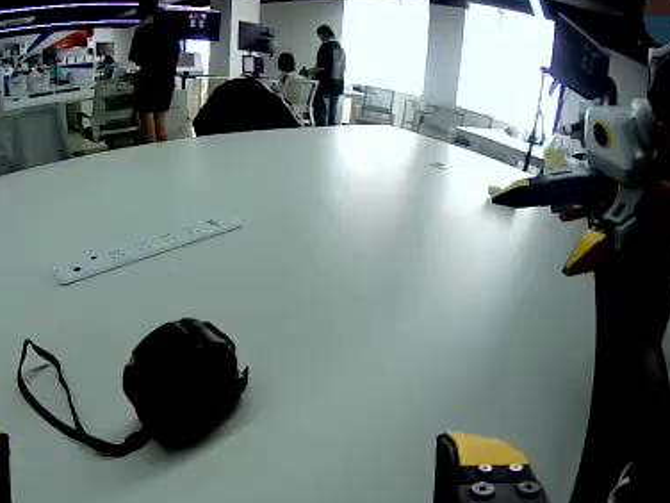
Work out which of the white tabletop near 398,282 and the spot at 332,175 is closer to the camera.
The closer one is the white tabletop near 398,282.
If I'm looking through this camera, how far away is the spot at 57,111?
About 833 millimetres from the camera.
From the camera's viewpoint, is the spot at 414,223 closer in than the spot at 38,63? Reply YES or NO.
YES
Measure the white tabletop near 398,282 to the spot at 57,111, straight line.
Just about 1049 millimetres.
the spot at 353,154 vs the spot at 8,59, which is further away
It would be the spot at 8,59.
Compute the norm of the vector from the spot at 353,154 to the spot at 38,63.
About 6178 millimetres apart.
